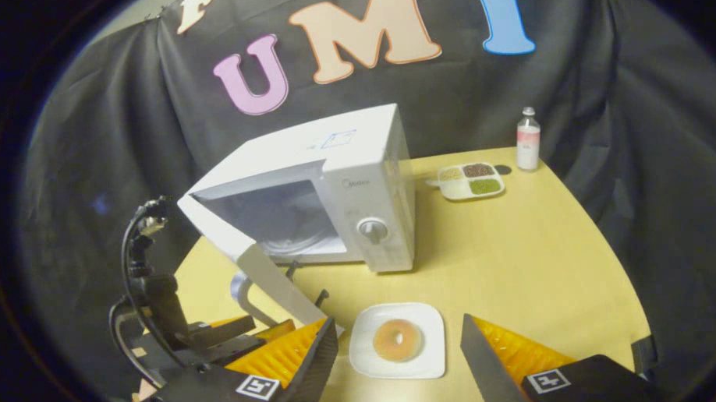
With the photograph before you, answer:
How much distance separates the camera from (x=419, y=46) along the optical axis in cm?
53.9

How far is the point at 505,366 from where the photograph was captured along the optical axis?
65 mm

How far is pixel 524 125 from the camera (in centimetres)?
49.5

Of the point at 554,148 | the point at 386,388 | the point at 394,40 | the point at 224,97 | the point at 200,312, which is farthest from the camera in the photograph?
the point at 224,97

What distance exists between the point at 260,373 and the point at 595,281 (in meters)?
0.462

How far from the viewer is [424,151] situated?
751 millimetres

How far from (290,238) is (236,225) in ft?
0.544

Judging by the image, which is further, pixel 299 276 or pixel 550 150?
pixel 550 150

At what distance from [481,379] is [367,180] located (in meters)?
0.275

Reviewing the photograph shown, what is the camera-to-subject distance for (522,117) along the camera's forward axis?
0.599 m

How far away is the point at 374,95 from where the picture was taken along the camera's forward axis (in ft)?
2.182

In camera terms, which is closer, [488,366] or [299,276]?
[488,366]

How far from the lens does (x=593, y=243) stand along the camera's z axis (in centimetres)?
30.1

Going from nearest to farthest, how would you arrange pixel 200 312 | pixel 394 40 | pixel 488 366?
pixel 488 366
pixel 200 312
pixel 394 40

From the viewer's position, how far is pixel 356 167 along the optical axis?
0.311 metres

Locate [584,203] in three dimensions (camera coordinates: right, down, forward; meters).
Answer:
(0.855, -0.011, 0.663)

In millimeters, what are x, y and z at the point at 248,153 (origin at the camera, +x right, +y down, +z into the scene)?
(-253, -127, 527)

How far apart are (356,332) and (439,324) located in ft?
0.440

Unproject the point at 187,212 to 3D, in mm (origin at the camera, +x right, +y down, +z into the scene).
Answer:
(-296, 14, 356)

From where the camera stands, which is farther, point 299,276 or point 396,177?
point 299,276

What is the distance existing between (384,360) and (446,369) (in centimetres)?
9.3

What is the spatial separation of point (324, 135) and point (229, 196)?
1.025 feet

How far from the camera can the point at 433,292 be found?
375 mm
